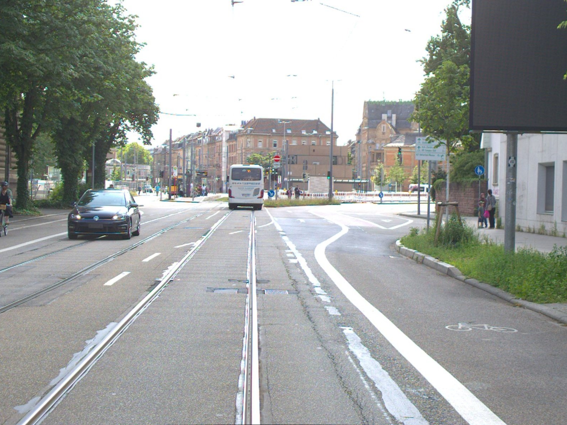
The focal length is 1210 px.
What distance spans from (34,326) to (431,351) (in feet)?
14.0

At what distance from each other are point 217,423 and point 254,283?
11990mm

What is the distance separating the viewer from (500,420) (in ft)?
27.2

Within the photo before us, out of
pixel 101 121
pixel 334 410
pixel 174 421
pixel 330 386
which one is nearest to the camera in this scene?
pixel 174 421

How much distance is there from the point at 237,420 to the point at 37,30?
34.1 m

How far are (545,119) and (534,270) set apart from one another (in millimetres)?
5244

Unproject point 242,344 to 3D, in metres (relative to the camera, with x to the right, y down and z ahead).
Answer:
(-0.41, 1.30, 12.10)

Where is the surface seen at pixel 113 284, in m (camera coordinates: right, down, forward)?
(-2.66, 1.13, 18.95)

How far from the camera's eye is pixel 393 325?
14.3m

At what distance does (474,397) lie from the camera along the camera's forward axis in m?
9.22

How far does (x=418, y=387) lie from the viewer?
9651 mm

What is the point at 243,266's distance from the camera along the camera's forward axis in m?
23.7

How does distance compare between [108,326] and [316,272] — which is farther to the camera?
[316,272]

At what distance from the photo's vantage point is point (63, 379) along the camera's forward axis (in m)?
9.73

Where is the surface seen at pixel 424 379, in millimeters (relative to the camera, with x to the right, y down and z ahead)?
(1164, 1364, 10033)

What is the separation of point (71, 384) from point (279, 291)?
9235mm

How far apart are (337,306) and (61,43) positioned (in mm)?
28712

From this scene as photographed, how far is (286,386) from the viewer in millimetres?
9616

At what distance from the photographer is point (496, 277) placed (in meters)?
21.6

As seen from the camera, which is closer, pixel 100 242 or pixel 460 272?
pixel 460 272

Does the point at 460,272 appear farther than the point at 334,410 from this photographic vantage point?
Yes

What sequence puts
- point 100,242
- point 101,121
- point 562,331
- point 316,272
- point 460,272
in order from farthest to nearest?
point 101,121, point 100,242, point 460,272, point 316,272, point 562,331

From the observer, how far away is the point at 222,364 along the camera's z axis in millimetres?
10653
